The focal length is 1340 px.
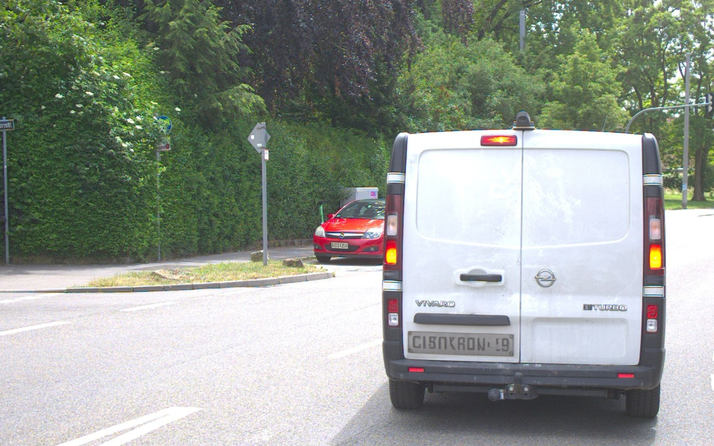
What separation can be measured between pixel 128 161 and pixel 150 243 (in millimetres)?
1745

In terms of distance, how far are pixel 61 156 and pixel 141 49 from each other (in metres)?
3.40

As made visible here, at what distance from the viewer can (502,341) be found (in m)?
8.45

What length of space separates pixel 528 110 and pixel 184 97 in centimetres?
2215

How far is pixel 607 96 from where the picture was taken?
157ft

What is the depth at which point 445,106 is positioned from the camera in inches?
1737

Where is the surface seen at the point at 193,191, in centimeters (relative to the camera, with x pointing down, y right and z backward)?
(-67, -354, -2889)

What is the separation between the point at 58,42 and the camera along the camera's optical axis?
26.1m

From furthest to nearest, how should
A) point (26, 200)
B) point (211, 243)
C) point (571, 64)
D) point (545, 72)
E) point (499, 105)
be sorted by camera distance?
point (571, 64) → point (545, 72) → point (499, 105) → point (211, 243) → point (26, 200)

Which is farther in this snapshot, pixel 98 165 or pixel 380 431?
pixel 98 165

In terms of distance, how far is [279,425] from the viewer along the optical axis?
884 centimetres

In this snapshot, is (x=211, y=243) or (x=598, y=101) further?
(x=598, y=101)

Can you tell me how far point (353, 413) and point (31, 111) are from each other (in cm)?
1829

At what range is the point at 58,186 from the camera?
26253 mm

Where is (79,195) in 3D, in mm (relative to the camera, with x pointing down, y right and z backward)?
(-533, -5484, -26389)

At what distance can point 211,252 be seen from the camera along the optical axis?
3005 cm

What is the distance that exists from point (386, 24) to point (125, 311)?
22.4 meters

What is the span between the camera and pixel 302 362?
11921 mm

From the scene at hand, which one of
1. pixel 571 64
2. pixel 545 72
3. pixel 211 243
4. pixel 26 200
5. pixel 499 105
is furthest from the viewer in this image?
pixel 571 64

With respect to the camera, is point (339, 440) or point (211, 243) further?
point (211, 243)

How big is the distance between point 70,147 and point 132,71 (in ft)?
7.49

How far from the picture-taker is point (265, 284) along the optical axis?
22.9m

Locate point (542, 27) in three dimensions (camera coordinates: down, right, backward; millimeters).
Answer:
(-9910, 9465, -68107)
